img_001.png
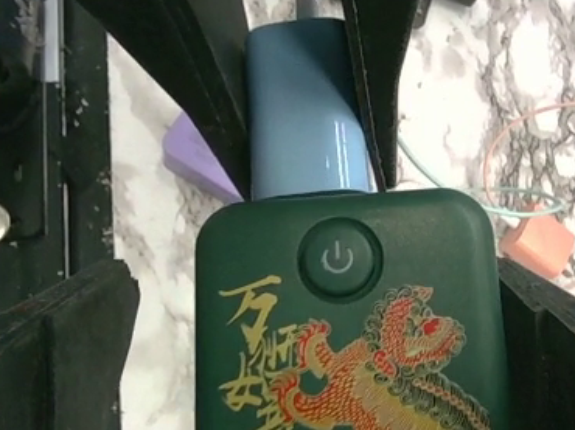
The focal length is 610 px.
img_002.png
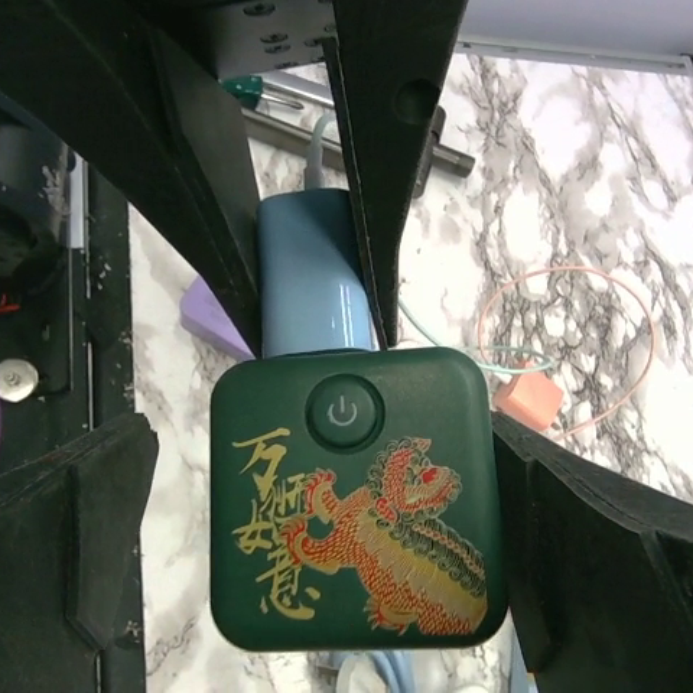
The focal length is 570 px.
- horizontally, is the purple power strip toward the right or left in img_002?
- left
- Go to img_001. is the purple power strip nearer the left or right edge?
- left
